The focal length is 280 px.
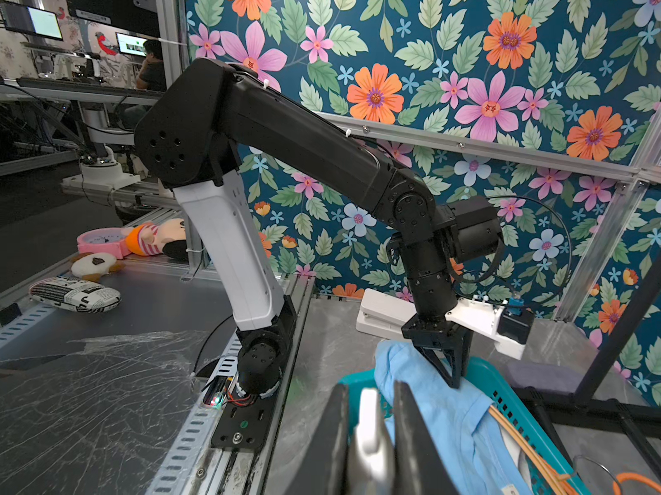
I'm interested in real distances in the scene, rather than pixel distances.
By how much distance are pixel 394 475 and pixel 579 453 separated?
1.949 feet

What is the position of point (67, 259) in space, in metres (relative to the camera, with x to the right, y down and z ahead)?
(-0.642, 0.026, 0.774)

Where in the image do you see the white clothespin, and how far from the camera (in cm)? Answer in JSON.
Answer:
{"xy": [368, 424], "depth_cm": 7.1}

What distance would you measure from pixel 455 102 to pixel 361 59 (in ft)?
0.693

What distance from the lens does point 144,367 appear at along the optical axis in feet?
1.719

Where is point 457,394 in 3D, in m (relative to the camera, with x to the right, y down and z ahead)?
(0.168, 0.181, 0.352)

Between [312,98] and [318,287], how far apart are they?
44.4cm

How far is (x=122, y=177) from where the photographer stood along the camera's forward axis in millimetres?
1125

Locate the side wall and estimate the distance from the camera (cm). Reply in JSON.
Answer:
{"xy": [490, 51], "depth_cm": 51.1}

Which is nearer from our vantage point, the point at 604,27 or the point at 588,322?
the point at 604,27

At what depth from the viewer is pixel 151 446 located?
41.7cm

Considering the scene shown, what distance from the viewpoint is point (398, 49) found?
20.92 inches

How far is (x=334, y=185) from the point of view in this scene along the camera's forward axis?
1.005ft

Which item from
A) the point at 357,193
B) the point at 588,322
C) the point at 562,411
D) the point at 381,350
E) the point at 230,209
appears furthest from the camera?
the point at 588,322

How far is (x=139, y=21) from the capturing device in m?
0.647

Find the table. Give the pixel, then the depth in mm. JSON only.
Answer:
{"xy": [336, 330], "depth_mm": 633}

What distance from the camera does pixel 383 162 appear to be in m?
0.297

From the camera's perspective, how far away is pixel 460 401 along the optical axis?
0.347 metres

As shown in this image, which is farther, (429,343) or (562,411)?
(562,411)

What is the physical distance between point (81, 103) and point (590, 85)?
1.081 metres
